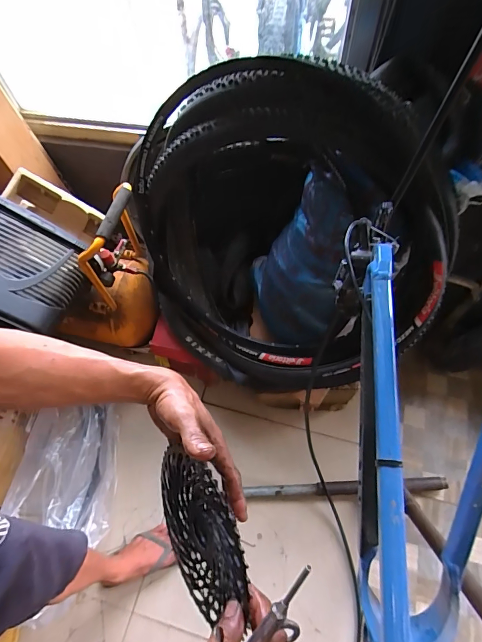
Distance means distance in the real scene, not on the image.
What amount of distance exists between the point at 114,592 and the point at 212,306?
2.770 ft

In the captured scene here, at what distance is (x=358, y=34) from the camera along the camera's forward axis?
0.731m

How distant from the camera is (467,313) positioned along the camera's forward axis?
1.102 metres

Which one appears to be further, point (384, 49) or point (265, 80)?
point (384, 49)

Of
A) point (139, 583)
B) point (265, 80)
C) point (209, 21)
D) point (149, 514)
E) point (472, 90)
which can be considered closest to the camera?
point (265, 80)

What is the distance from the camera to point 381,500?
0.283 meters

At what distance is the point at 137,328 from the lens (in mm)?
1119

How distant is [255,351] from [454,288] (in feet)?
2.034

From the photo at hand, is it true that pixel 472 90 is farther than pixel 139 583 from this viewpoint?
No

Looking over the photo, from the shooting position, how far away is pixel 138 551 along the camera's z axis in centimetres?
103.3

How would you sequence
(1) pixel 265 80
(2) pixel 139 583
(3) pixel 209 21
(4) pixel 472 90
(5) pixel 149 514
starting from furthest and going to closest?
1. (5) pixel 149 514
2. (2) pixel 139 583
3. (3) pixel 209 21
4. (4) pixel 472 90
5. (1) pixel 265 80

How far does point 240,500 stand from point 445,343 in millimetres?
1050

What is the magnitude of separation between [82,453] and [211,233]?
762 mm

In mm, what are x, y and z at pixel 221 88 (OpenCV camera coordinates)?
(-35, -421, 658)

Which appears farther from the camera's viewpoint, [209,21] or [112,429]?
[112,429]

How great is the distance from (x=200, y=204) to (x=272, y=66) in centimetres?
46.6

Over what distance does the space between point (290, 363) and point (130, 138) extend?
2.608 feet

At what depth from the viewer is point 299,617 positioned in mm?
1008

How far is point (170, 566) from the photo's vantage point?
1046 mm

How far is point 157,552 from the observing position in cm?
102.7

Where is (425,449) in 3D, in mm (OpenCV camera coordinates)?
(590, 412, 1167)

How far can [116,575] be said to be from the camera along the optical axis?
935mm

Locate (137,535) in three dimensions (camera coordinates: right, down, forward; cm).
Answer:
(-30.5, 63.3, 107.7)
